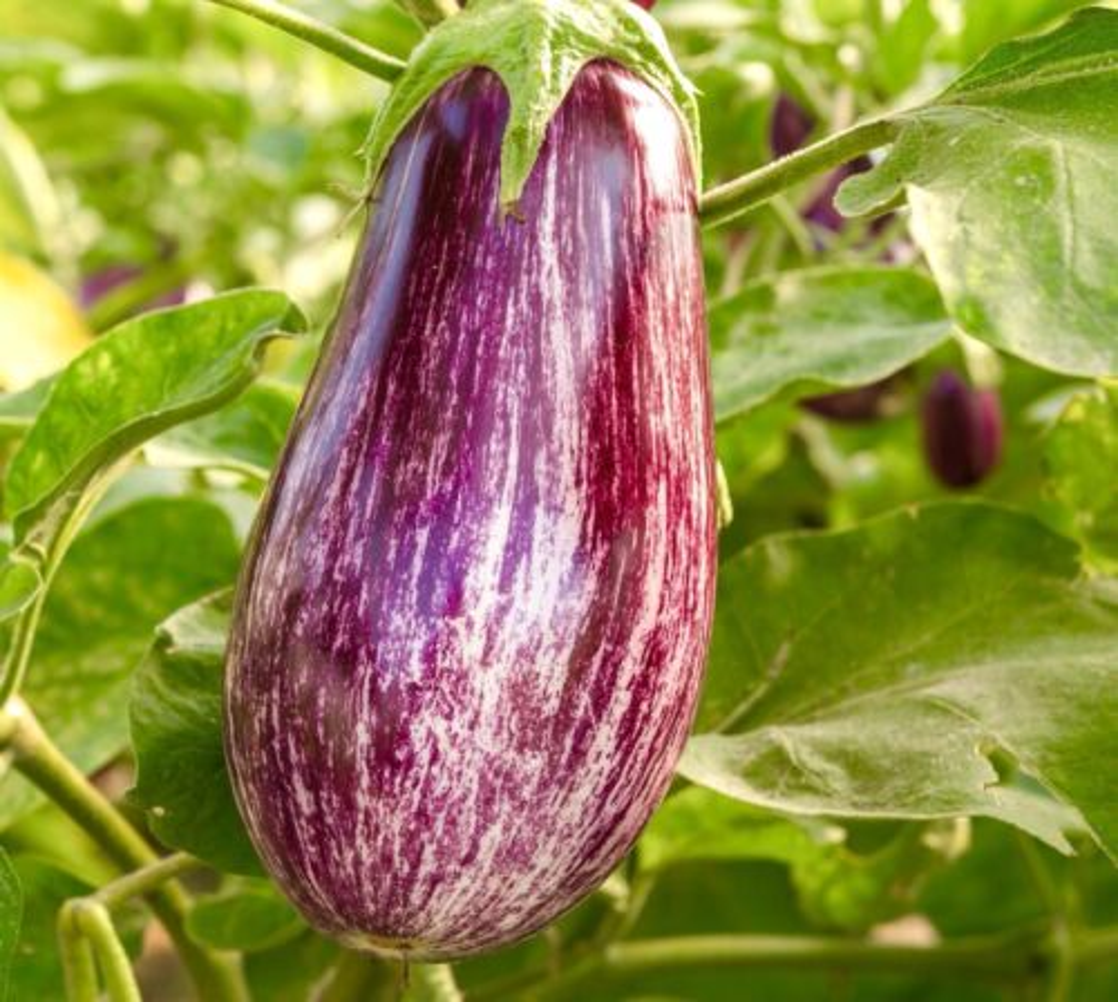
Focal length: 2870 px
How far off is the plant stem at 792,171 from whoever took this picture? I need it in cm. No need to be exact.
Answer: ~56 centimetres
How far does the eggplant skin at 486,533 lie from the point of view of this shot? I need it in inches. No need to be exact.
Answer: ~20 inches
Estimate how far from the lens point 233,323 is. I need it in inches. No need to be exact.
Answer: ~25 inches
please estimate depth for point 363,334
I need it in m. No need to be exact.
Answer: ~0.54 metres
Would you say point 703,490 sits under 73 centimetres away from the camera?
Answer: yes
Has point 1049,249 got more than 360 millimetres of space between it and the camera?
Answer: yes
